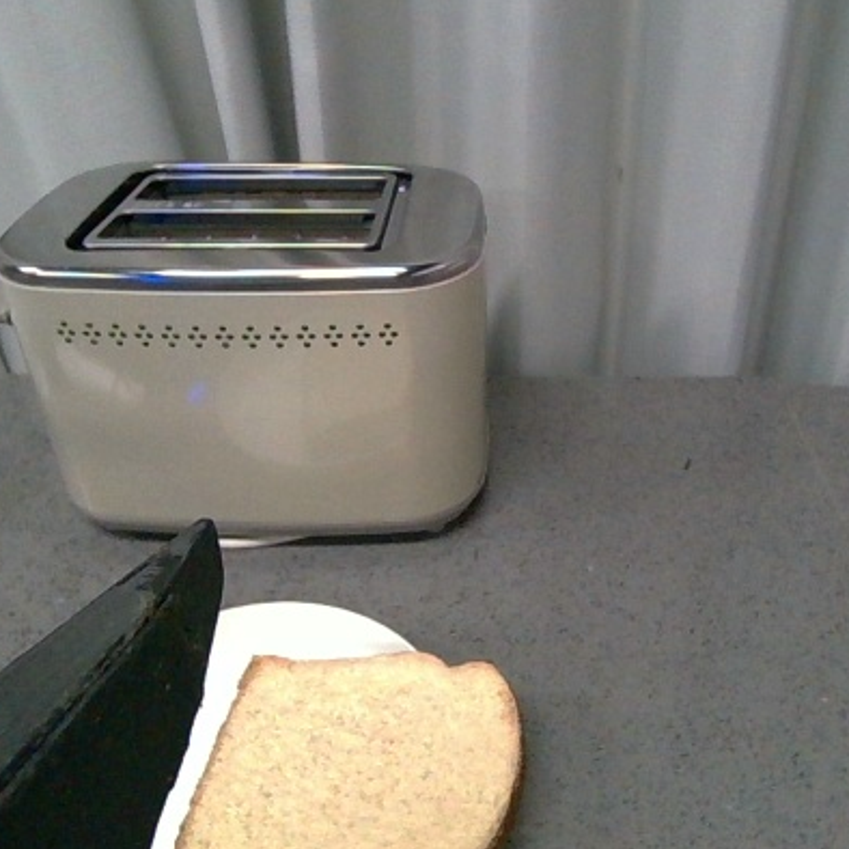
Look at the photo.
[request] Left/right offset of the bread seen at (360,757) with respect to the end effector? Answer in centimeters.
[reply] left 6
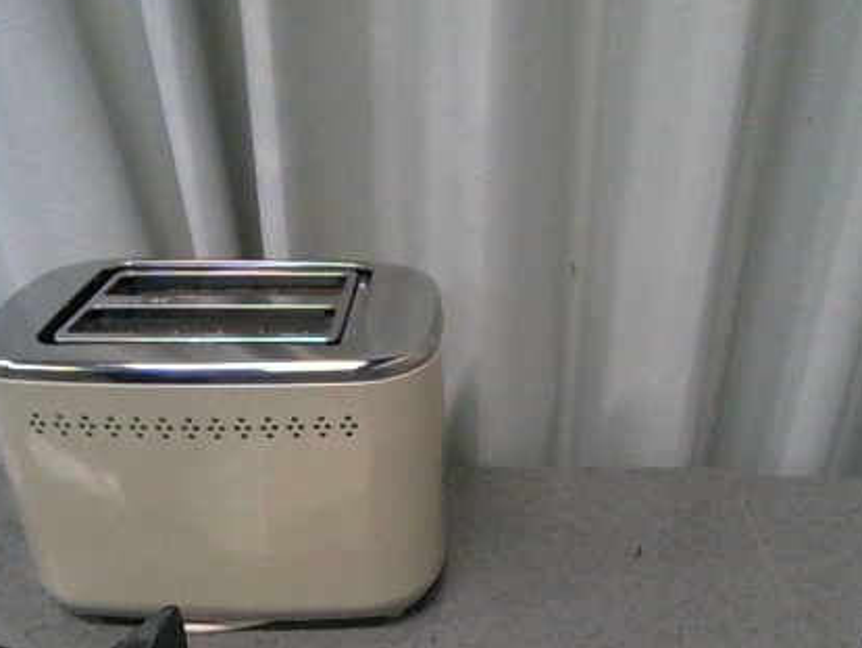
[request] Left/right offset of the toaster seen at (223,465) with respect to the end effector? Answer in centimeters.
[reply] left 12
